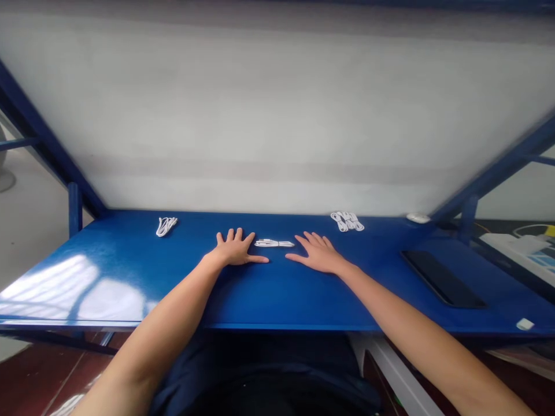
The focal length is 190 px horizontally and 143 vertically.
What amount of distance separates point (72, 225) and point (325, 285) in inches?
28.64

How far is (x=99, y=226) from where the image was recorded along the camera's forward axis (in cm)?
48.5

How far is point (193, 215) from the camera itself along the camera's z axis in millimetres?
563

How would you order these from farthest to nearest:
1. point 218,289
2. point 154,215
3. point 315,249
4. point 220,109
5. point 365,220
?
point 365,220, point 154,215, point 315,249, point 220,109, point 218,289

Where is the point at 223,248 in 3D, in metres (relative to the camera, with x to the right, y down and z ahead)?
(-0.124, 0.123, 0.405)

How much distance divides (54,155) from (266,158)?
1.818 ft

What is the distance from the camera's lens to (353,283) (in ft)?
1.338

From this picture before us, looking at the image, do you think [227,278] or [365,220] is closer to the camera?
[227,278]

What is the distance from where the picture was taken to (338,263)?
452mm

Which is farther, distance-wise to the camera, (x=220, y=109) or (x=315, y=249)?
(x=315, y=249)

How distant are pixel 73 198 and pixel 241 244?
0.534 metres

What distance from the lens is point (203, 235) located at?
0.506 meters

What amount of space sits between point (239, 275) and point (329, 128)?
0.495 m

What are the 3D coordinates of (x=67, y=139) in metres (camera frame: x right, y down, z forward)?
(-0.522, -0.227, 0.384)

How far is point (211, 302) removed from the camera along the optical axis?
325 mm

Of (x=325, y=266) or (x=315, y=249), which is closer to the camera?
(x=325, y=266)

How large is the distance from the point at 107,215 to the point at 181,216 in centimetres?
25.0

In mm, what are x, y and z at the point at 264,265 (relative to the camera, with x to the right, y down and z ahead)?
(-32, 179, 434)

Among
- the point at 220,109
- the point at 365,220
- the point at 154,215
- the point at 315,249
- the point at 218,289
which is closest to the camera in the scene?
the point at 218,289

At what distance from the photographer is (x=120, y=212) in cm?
53.3

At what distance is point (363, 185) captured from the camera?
1.987 feet

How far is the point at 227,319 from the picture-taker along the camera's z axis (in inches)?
11.80

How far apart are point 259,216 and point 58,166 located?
59.4cm
